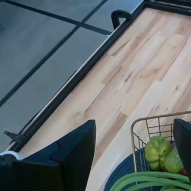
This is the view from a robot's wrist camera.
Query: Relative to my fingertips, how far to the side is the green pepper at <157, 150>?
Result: right: 65 millimeters
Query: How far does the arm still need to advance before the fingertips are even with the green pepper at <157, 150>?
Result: 184 millimeters
